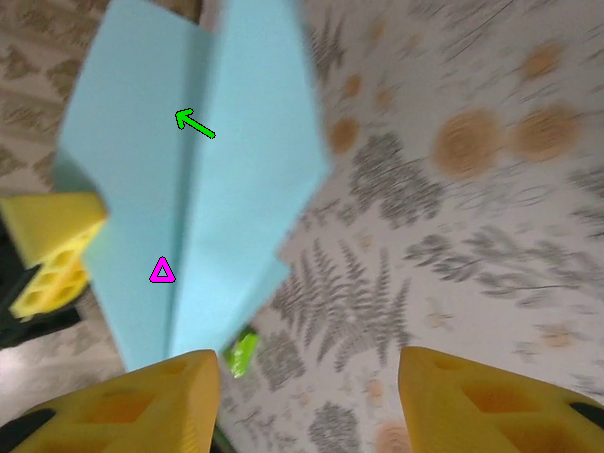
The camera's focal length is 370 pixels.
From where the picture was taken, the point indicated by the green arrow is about 7 inches away.
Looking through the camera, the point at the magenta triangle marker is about 7 inches away.
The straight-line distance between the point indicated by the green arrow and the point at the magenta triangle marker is 3 inches.
